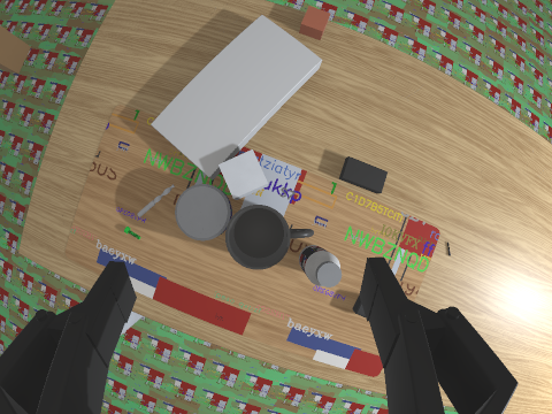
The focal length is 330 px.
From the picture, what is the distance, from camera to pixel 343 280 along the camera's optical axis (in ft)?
1.710

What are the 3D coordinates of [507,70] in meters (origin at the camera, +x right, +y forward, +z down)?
(1.339, 1.487, -0.807)

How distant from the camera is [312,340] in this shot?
20.38 inches

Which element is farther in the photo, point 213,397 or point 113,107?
point 213,397

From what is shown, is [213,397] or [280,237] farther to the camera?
[213,397]

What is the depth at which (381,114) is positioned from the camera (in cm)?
53.0

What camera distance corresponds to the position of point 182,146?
18.85 inches

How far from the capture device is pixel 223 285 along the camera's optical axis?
514mm

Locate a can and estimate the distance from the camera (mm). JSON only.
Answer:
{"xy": [202, 212], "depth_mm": 481}

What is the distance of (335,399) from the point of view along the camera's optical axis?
141.7cm

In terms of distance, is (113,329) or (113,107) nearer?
(113,329)

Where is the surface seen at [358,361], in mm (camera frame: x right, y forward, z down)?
(145, 520, 266)

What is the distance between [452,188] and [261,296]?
38.1cm

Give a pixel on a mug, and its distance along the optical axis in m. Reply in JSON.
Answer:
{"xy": [260, 237], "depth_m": 0.514}

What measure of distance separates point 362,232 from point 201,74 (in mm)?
359

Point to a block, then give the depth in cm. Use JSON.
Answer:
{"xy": [243, 175], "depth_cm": 46.5}

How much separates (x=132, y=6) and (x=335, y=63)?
400 millimetres

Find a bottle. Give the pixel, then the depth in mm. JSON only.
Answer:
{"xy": [320, 266], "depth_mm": 389}

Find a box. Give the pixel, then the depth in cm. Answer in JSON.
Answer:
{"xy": [236, 94], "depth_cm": 48.3}

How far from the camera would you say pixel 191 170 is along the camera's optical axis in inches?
20.31

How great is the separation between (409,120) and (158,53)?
45.4cm

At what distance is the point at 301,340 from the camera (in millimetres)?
517
